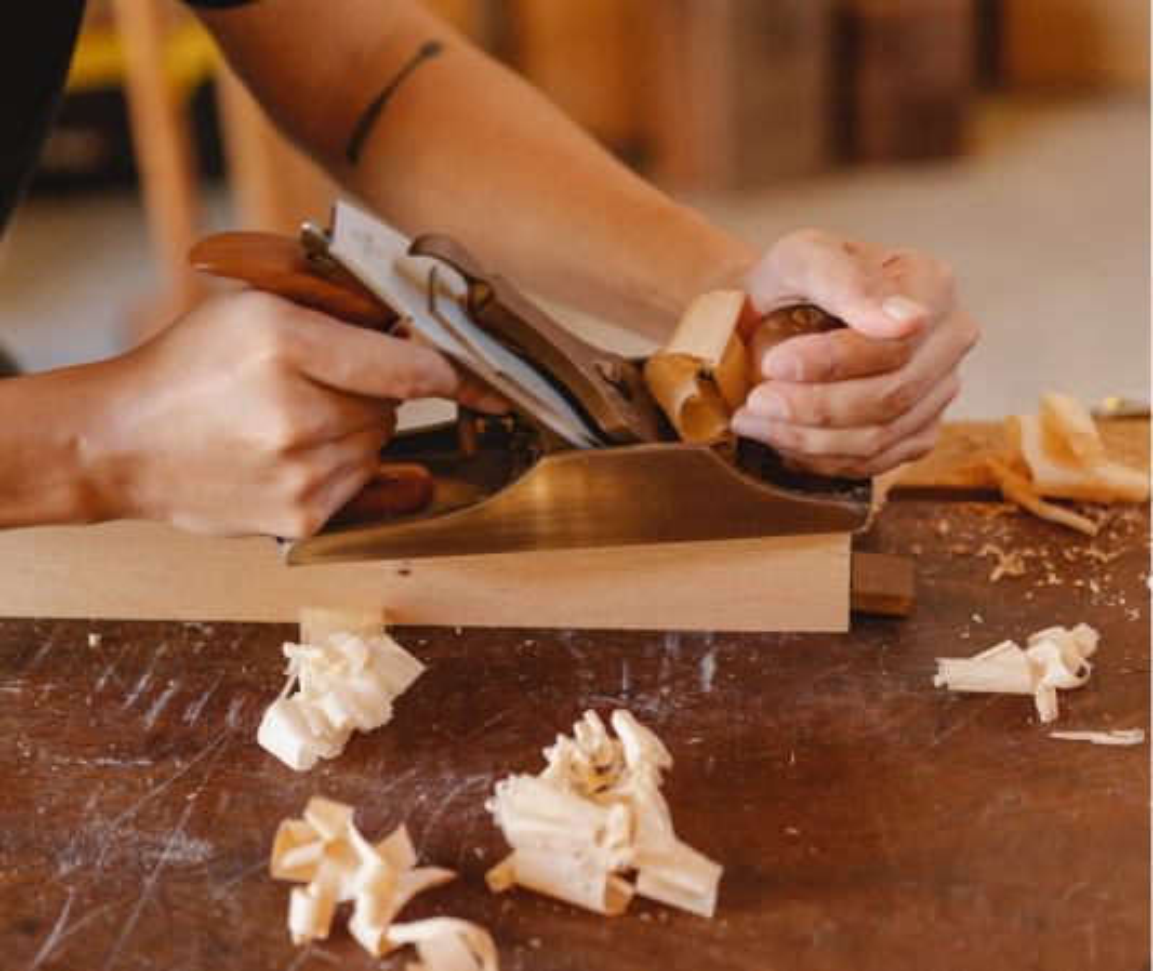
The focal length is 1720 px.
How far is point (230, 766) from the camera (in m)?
0.58
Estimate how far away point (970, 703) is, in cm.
59.5
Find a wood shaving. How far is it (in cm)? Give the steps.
Location: (600, 825)
Opposite edges: (513, 775), (714, 894)
Size in the image = √((714 − 513)² + (894 − 775)²) = 234 px
Physical size ≈ 7.3 cm
Distance from the camera = focal length × physical size ÷ size in the image = 1720 × 7.3 ÷ 234 = 53.7 cm
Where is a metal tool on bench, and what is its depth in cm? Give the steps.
Location: (550, 424)
Opposite edges: (200, 249), (855, 528)
Size in the image = √((855 − 200)² + (528 − 249)²) = 712 px
Physical size ≈ 25.3 cm
Distance from the camera = focal length × physical size ÷ size in the image = 1720 × 25.3 ÷ 712 = 61.1 cm
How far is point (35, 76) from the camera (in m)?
0.73
